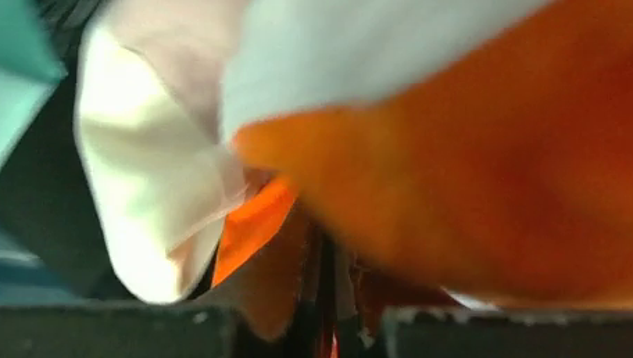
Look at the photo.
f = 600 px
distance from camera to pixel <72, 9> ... 5.8 inches
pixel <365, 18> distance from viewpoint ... 4.5 inches
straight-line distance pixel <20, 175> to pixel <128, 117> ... 2.4 inches
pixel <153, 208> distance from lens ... 5.5 inches
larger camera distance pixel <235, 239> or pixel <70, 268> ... pixel <70, 268>
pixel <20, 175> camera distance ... 6.7 inches
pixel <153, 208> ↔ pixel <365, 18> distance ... 2.5 inches
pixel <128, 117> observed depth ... 5.1 inches
